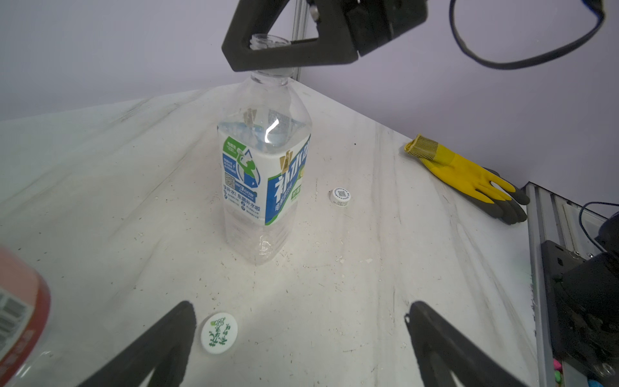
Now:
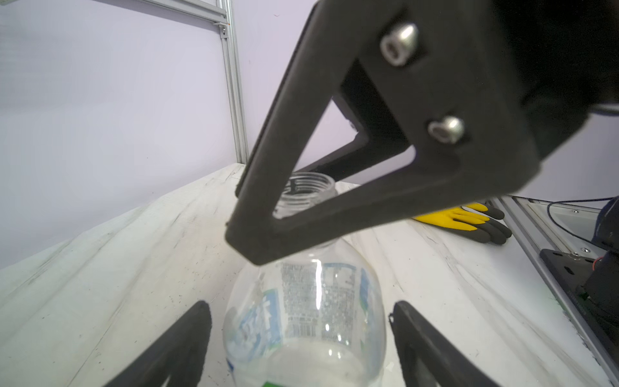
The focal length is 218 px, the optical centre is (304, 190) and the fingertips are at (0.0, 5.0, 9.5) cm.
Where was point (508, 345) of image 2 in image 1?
[474, 300]
